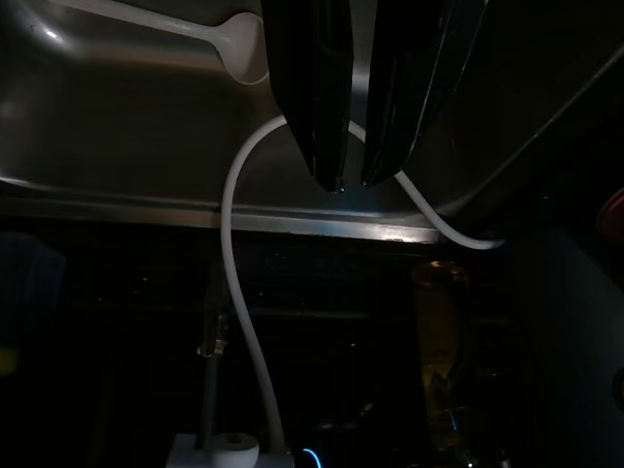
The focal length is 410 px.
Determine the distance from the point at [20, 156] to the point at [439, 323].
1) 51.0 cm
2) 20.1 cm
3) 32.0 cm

1)

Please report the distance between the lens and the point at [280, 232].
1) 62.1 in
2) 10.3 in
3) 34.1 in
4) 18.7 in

4)

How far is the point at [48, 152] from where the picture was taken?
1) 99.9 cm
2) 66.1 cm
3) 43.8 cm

3)

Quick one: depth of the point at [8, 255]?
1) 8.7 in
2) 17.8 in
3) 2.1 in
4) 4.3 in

2)

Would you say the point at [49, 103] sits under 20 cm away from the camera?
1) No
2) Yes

1)

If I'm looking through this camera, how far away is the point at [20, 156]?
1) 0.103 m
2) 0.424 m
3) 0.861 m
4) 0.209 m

2)

